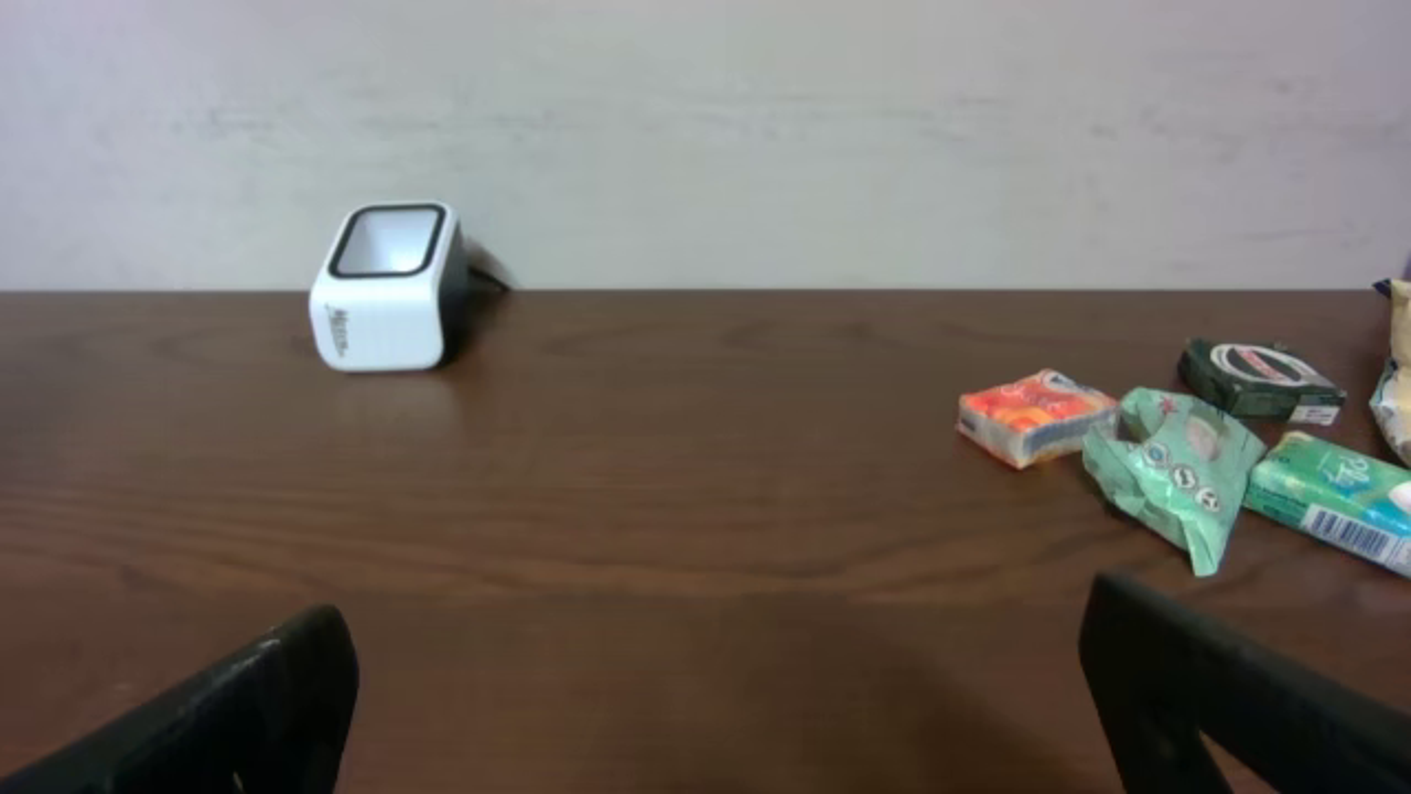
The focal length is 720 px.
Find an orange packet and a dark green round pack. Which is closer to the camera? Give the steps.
Orange packet: at (1032, 415), depth: about 39.1 cm
Dark green round pack: at (1259, 378), depth: about 43.2 cm
Comparison: 39.1 < 43.2
Closer: orange packet
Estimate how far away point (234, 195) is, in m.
0.58
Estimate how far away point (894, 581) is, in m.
0.33
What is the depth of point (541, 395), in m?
0.48
